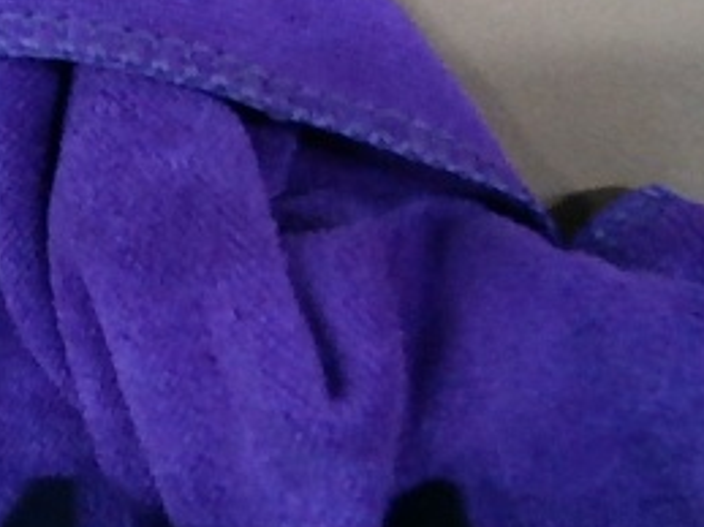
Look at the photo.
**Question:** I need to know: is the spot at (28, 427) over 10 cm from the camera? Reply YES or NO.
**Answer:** YES

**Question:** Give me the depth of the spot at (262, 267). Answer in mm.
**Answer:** approx. 129 mm

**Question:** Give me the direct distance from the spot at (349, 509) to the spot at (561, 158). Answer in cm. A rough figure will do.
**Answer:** approx. 7 cm

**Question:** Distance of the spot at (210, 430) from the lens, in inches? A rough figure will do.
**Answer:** approx. 5 in

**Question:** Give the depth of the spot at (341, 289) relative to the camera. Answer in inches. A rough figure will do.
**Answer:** approx. 5 in

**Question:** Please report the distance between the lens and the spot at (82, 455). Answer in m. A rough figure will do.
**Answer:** approx. 0.16 m

